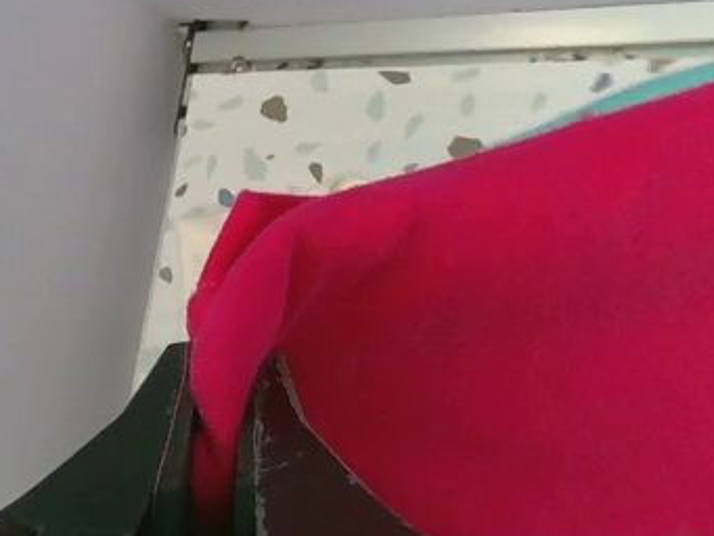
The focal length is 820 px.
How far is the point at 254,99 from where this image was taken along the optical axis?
473mm

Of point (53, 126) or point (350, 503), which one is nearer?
point (350, 503)

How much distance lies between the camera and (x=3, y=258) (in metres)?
0.409

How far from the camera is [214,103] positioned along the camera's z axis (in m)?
0.482

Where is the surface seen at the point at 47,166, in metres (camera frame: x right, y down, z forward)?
(-0.170, -0.056, 0.432)

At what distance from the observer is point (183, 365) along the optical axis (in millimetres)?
130

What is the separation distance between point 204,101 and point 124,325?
0.471 ft

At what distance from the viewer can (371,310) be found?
0.163m

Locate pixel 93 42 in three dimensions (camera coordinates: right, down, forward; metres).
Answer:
(-0.153, -0.131, 0.455)

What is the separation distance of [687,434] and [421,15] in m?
0.312

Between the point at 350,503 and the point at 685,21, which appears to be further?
the point at 685,21

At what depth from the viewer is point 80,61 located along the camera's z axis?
44.7cm

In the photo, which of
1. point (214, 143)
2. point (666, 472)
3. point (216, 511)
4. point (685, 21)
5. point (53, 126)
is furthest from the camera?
point (214, 143)

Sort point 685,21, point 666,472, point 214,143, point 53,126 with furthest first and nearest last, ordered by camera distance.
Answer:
point 214,143
point 53,126
point 685,21
point 666,472

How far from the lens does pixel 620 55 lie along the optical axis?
0.407 m

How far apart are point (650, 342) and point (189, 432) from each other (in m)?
0.134

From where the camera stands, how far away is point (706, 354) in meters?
0.204

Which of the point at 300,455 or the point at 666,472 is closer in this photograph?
the point at 300,455

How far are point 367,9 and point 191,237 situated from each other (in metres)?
0.162

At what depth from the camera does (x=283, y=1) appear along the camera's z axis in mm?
461

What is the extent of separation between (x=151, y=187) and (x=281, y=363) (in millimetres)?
398

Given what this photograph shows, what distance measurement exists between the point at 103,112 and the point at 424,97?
0.189 meters

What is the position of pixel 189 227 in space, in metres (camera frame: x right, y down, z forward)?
(-0.092, -0.022, 0.438)
